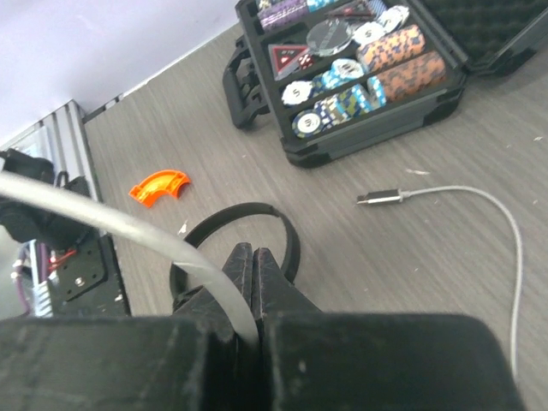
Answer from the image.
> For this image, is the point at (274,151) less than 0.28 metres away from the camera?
no
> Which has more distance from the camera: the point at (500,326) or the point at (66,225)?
point at (66,225)
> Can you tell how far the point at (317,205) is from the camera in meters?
0.438
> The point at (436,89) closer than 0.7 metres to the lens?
yes
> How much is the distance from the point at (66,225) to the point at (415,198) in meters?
0.434
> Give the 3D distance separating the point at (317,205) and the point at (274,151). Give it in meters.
0.105
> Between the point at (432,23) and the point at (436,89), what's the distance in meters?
0.100
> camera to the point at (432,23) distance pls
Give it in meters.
0.443
